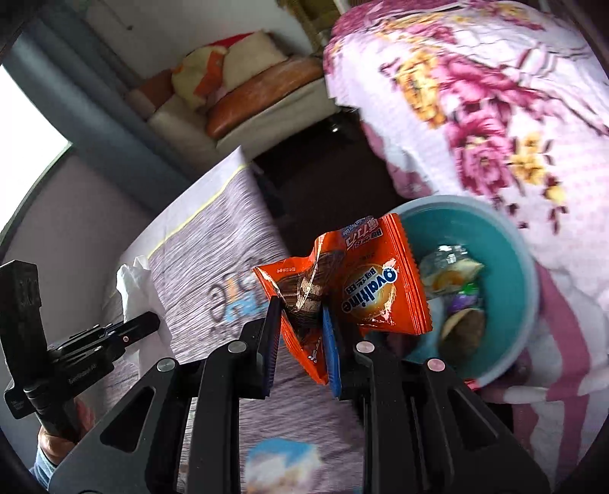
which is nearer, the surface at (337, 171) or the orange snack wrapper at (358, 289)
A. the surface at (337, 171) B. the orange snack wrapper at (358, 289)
B
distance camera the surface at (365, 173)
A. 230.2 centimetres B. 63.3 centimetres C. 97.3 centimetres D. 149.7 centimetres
C
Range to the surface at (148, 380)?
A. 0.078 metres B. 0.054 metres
B
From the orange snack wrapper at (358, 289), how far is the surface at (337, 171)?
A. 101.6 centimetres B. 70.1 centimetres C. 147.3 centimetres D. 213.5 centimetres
A
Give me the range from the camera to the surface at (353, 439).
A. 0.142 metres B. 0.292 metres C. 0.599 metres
A
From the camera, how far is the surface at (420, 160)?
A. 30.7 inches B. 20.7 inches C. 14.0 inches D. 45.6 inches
C
